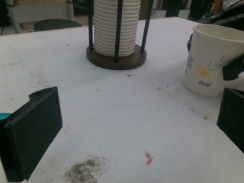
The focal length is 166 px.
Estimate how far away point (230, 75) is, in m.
0.194
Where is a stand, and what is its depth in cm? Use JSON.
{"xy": [117, 62], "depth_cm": 26.0}
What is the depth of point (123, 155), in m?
0.142
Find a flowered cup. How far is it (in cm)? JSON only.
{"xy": [211, 62], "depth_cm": 19.7}
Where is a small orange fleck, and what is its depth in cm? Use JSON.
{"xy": [149, 158], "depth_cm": 14.3}
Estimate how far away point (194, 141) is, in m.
0.163
